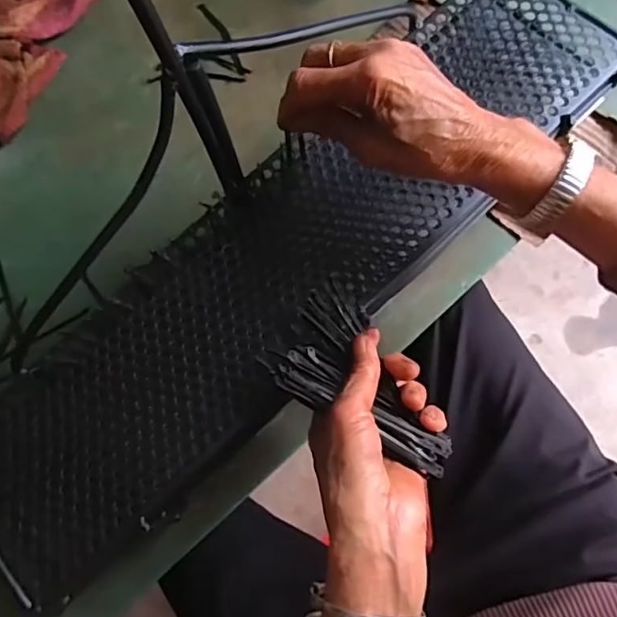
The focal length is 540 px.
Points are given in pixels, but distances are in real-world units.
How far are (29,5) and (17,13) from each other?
0.056 feet

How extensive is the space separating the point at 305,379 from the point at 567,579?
268mm

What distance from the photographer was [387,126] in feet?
1.039

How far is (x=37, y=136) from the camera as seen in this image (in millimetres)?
534

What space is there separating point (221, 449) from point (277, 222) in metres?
0.175

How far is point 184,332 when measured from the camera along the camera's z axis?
0.401 meters

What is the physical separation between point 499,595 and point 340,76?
0.402m

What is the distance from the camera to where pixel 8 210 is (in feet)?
1.699

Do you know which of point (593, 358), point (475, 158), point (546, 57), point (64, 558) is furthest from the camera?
point (593, 358)

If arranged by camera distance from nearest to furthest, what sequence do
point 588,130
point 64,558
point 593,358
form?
point 64,558 < point 588,130 < point 593,358

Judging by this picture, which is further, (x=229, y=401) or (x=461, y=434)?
(x=461, y=434)

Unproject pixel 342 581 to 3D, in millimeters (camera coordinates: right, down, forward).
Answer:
(17, 140, 282)

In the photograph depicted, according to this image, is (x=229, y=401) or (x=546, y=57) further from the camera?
(x=546, y=57)

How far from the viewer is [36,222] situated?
513 mm

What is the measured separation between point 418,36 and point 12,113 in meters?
0.405

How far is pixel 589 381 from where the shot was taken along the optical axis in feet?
3.412

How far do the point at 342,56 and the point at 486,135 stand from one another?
0.329ft

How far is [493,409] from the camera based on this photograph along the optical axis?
0.518 meters

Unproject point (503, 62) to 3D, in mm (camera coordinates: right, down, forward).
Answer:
(157, -198, 440)

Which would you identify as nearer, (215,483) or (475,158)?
(475,158)

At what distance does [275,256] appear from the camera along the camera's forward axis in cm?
41.7

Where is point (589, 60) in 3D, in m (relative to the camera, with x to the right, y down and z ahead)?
(0.222, -0.196, 0.436)

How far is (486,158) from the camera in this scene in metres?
0.317
